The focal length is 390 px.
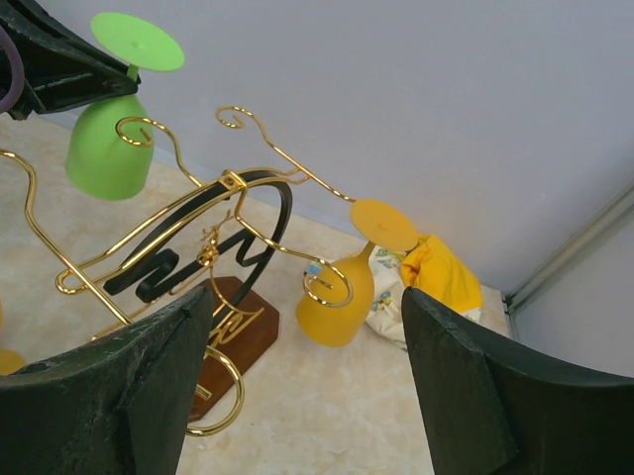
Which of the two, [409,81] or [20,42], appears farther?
[409,81]

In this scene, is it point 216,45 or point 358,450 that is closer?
point 358,450

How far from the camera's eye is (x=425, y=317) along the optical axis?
117mm

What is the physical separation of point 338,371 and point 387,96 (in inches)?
16.71

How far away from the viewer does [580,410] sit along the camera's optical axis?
0.05m

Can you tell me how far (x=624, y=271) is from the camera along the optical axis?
0.59m

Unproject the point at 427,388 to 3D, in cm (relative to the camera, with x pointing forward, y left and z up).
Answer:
(11.5, -3.3, -4.4)

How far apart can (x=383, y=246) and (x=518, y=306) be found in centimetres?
56.4

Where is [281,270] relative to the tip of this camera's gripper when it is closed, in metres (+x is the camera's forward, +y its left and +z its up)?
(0.494, 0.054, -0.029)

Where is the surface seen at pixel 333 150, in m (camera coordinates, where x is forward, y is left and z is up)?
(0.687, -0.029, 0.159)

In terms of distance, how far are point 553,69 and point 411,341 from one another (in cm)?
57.5

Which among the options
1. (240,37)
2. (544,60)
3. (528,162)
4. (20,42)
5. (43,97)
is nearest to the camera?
(20,42)

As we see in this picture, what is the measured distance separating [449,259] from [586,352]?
10.11 inches

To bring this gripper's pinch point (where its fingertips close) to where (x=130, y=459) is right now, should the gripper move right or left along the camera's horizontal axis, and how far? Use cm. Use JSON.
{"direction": "left", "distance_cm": 3.6}

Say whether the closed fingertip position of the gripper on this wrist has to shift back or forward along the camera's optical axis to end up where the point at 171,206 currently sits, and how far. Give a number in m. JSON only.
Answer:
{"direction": "forward", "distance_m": 0.123}

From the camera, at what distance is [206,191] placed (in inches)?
11.49

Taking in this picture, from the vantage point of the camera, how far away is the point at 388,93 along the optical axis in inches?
23.81

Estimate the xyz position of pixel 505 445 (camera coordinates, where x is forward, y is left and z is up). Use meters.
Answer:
(0.070, -0.034, -0.037)

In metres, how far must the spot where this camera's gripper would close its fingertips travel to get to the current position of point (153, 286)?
0.20

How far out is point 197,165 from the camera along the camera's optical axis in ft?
2.49

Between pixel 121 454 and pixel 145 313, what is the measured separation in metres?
0.48

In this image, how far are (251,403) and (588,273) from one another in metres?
0.59

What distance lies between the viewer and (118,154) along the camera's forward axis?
0.38 metres

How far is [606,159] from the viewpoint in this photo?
60.3 centimetres

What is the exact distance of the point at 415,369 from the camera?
0.421ft

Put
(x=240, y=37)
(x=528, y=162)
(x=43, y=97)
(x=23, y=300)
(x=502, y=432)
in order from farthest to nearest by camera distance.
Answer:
(x=528, y=162)
(x=240, y=37)
(x=23, y=300)
(x=43, y=97)
(x=502, y=432)

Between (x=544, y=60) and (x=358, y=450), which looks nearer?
(x=358, y=450)
